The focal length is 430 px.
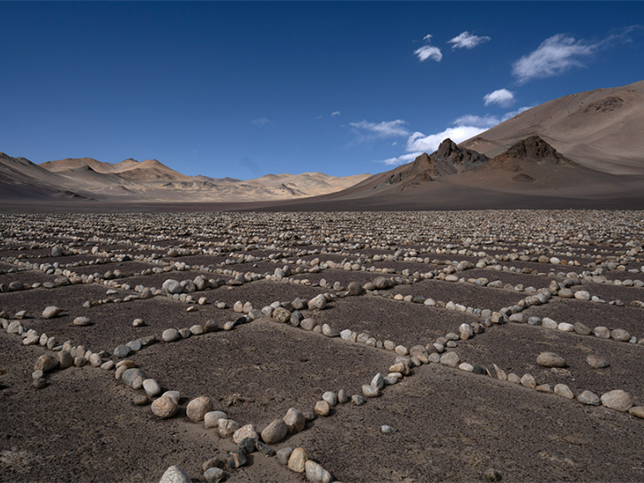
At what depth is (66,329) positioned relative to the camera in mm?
3998

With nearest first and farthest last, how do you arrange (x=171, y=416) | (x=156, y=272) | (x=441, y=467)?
(x=441, y=467) < (x=171, y=416) < (x=156, y=272)

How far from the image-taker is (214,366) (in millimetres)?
3219

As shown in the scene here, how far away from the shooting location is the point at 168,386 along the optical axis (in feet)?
9.46

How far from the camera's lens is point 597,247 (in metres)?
10.6

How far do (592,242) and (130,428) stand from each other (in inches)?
468

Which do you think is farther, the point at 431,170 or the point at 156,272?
the point at 431,170

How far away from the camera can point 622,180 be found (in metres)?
60.2

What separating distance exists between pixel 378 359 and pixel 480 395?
0.84 metres

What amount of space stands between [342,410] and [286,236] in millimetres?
10693

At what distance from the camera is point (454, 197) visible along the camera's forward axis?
5301cm

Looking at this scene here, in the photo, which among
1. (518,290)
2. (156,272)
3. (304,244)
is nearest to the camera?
(518,290)

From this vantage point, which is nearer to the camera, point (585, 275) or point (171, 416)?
point (171, 416)

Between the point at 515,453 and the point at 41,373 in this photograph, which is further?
the point at 41,373

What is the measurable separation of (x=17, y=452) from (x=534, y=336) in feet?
12.9

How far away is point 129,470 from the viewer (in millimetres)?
1991

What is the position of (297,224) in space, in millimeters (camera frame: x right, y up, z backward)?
(-1136, 779, -19795)

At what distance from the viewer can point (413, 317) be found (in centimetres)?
453

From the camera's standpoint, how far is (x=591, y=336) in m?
3.98

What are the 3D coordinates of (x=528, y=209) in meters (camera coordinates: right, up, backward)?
(17.26, 2.67, -36.30)

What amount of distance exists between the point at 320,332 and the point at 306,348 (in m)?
0.43

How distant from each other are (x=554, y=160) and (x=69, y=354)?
75943 millimetres

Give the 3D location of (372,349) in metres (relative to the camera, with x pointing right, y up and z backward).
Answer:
(0.42, -0.91, -3.62)
